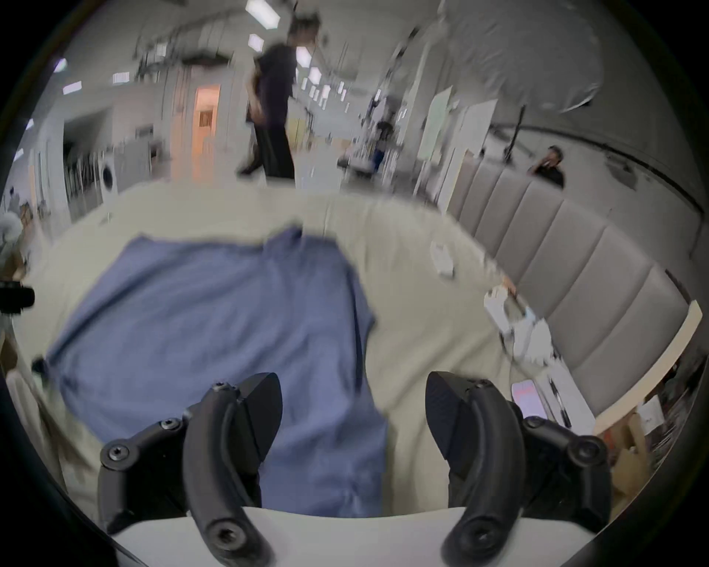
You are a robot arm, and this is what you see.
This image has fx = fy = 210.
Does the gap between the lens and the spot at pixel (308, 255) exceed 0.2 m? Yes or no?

yes

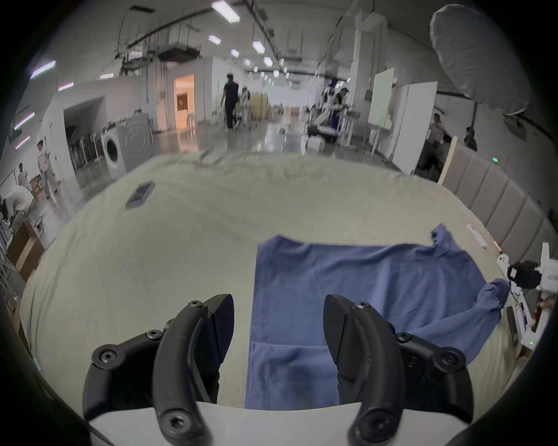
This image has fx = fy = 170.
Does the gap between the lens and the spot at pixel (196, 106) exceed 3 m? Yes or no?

yes

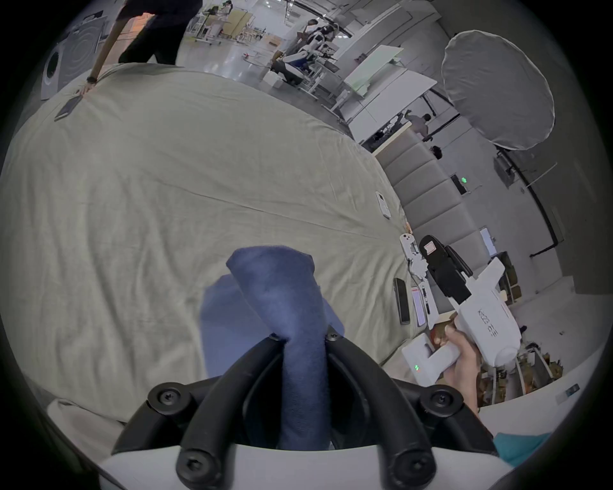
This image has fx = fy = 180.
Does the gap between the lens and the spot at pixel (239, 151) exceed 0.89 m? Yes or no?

no

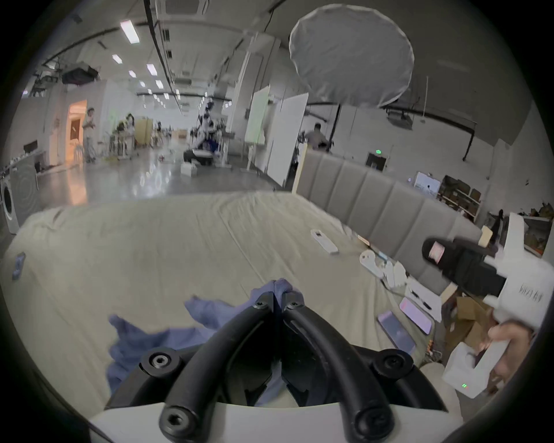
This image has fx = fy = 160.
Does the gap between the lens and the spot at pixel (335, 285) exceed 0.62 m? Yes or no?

no

